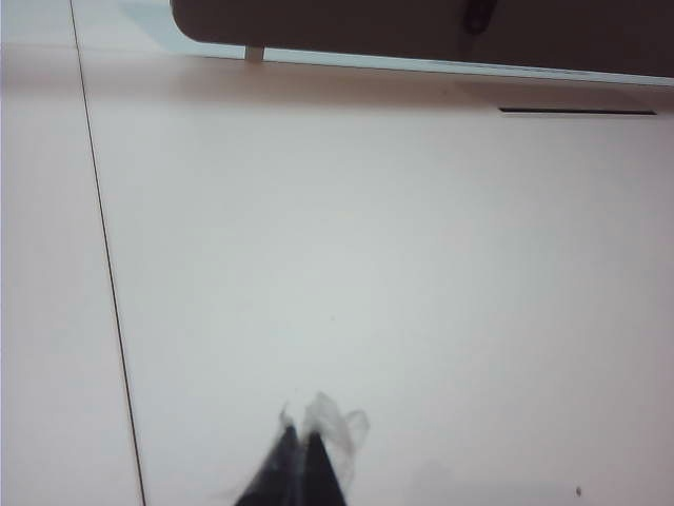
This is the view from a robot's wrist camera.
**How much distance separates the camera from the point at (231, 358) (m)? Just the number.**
0.269

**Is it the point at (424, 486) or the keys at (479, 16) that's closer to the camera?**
point at (424, 486)

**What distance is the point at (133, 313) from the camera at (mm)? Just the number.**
278

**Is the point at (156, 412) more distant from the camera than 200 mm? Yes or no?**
Yes

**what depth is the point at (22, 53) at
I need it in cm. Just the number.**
49.7

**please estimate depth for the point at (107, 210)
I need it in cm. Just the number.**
34.1

